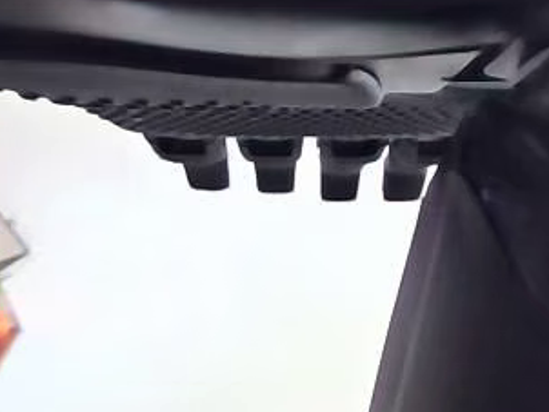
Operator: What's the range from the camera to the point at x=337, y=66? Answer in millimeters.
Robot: 60 millimeters.
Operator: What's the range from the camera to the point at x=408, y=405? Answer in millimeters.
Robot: 68 millimeters.
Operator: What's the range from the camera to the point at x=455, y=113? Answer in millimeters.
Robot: 69 millimeters.
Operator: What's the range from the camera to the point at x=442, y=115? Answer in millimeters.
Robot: 70 millimeters.
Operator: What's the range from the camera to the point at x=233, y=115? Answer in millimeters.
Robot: 73 millimeters.
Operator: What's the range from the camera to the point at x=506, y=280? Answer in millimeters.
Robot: 58 millimeters.
